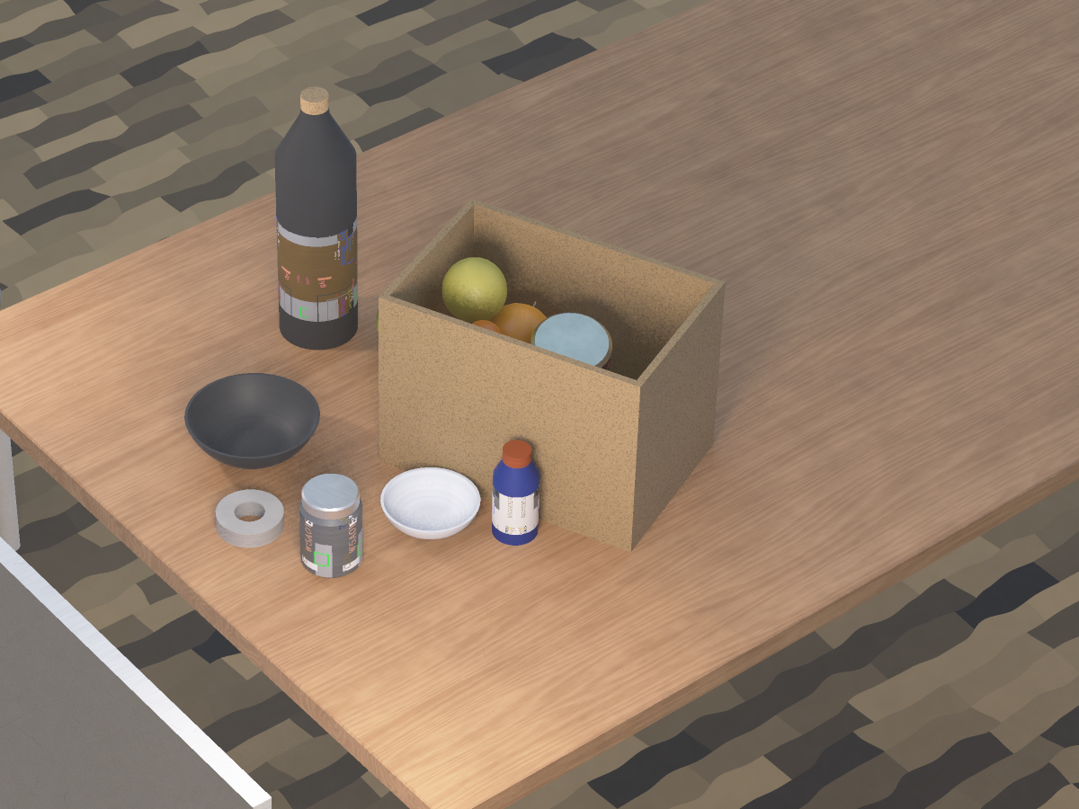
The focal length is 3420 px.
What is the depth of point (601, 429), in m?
3.466
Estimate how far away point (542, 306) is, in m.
3.678
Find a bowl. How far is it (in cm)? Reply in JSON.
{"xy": [252, 419], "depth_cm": 368.9}
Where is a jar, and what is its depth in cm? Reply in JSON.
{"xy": [331, 526], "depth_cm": 345.1}
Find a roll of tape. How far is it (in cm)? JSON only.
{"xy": [249, 529], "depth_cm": 352.9}
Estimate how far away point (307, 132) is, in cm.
363.9
